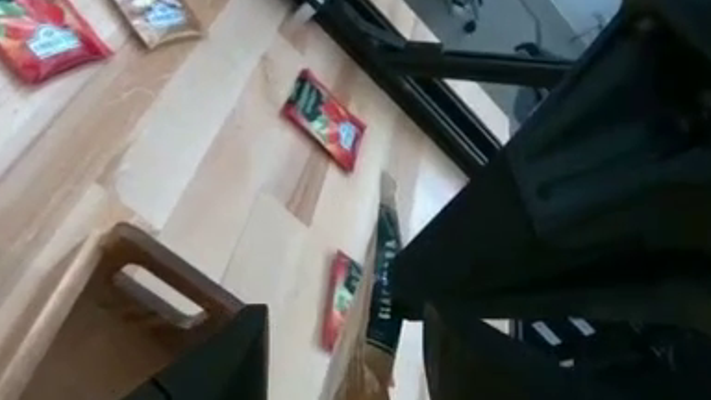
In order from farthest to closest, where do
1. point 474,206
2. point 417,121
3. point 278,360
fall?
1. point 417,121
2. point 278,360
3. point 474,206

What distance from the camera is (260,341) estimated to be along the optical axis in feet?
0.293

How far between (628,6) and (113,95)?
11.32 inches

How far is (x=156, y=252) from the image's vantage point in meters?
0.232

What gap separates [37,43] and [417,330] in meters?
0.315

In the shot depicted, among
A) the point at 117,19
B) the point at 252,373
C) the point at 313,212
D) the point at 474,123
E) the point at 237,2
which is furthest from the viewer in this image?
the point at 474,123

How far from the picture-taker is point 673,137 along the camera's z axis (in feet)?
0.374

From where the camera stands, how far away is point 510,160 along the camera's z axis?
5.13 inches

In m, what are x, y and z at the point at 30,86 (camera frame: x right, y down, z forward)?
(-0.167, -0.059, 0.296)

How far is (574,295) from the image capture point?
0.125 metres

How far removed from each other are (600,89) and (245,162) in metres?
0.294

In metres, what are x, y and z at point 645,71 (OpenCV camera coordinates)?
(0.055, -0.024, 0.120)

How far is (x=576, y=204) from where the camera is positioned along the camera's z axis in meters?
0.114

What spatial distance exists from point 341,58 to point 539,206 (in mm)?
451

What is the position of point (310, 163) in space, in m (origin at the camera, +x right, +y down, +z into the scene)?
(-0.034, -0.026, 0.444)

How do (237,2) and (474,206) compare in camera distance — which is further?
(237,2)

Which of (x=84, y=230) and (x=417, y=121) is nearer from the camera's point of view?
(x=84, y=230)

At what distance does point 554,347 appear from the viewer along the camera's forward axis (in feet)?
2.517

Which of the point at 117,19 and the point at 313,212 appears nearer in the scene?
the point at 117,19

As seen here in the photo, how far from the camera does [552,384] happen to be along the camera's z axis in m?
0.074

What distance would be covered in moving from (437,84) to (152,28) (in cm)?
31.6

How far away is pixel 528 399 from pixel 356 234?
37.6 cm

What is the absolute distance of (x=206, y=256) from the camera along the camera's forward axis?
333 millimetres
